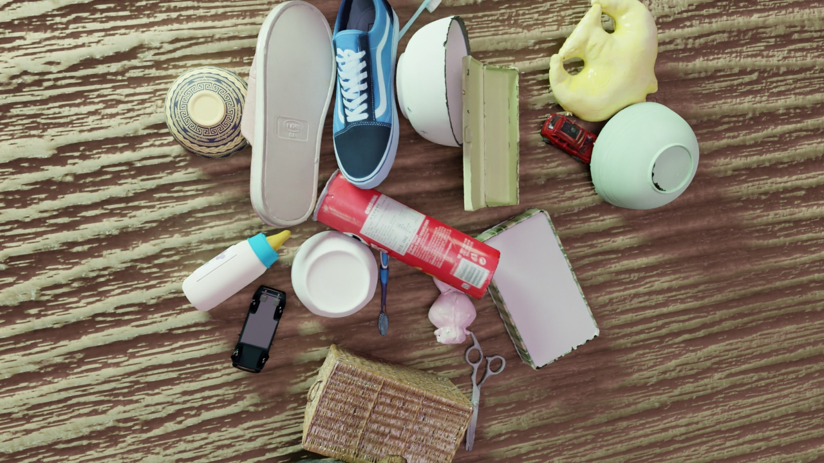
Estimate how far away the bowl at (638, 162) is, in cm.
79.6
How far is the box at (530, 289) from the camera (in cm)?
81.8
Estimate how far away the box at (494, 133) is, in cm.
75.9
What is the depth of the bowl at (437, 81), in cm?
72.2
